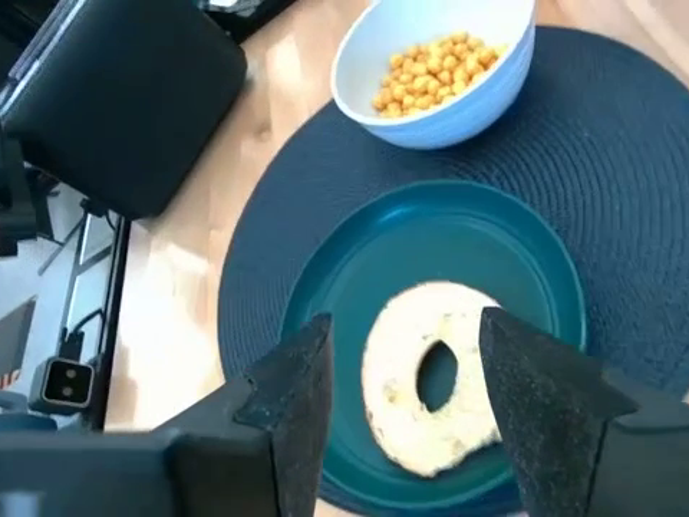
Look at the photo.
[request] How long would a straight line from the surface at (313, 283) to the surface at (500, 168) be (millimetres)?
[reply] 156 millimetres
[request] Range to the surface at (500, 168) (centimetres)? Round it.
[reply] 32 centimetres
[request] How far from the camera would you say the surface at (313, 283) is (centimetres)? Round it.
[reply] 34 centimetres
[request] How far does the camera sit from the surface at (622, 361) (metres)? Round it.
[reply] 0.23 metres
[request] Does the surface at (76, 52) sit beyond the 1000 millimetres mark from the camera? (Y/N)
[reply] N
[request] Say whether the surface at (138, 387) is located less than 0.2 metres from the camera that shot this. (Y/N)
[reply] N
